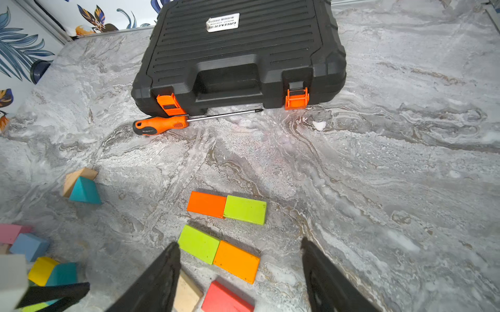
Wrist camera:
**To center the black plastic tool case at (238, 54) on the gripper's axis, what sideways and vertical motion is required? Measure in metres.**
Left by 0.009 metres, then up by 0.095 metres

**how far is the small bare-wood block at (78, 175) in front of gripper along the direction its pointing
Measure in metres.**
Around 0.209 metres

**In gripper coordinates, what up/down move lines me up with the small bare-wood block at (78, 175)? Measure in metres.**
Down by 0.094 metres

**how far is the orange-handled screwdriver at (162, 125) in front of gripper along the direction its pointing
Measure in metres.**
Around 0.261 metres

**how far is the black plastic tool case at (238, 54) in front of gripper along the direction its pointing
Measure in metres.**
Around 0.271 metres

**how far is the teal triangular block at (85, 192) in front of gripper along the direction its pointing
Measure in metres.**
Around 0.185 metres

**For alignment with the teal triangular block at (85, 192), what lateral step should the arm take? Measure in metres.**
Left by 0.283 metres

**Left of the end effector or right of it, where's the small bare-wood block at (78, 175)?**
Left

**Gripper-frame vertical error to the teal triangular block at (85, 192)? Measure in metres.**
Down by 0.111 metres

